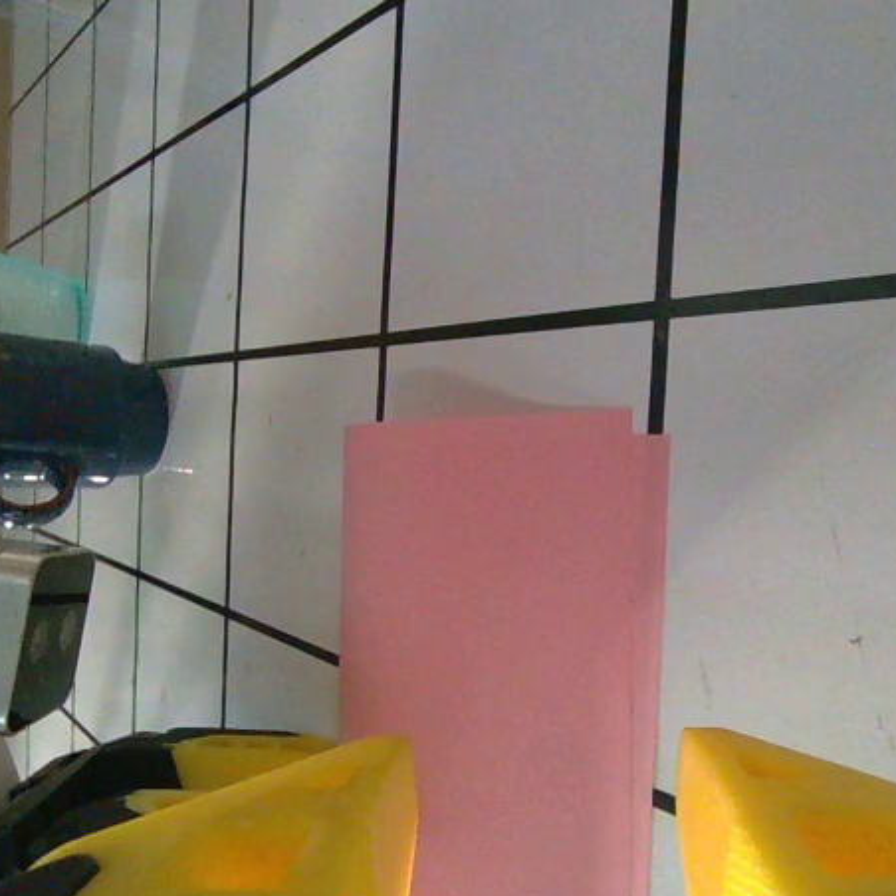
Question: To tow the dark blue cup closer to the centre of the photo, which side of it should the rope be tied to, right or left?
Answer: right

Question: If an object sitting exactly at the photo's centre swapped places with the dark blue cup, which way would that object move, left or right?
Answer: left

